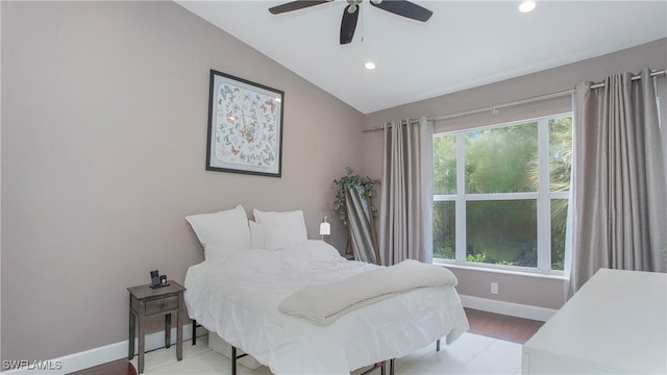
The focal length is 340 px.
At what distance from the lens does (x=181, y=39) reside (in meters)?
3.17

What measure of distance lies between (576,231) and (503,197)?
860 millimetres

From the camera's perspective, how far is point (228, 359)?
8.69 ft

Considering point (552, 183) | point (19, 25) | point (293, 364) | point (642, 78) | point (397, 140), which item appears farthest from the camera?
point (397, 140)

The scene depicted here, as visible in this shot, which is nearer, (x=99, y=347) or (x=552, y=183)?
(x=99, y=347)

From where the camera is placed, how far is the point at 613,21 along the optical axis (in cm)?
278

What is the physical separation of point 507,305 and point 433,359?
1.59m

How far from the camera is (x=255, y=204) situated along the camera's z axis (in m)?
3.71

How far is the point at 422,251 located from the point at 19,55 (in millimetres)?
4143

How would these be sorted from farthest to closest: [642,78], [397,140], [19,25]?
[397,140], [642,78], [19,25]

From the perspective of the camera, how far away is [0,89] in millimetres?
2236

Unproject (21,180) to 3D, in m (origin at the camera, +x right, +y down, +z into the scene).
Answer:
(-2.13, -0.05, 2.30)

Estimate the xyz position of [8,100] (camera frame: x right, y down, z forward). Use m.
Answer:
(-2.17, -0.58, 2.26)

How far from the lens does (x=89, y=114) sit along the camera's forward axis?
8.53ft

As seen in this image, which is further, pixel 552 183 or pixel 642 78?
pixel 552 183

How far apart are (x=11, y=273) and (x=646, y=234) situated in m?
4.83

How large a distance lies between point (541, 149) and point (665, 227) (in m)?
1.27

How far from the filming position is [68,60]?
251 cm

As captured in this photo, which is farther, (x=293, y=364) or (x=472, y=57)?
(x=472, y=57)

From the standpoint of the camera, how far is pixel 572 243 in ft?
10.6

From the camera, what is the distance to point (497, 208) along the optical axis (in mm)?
3982

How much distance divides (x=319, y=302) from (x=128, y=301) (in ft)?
6.19

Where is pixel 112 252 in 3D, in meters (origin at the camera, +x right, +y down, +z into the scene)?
(-1.76, 0.52, 2.69)
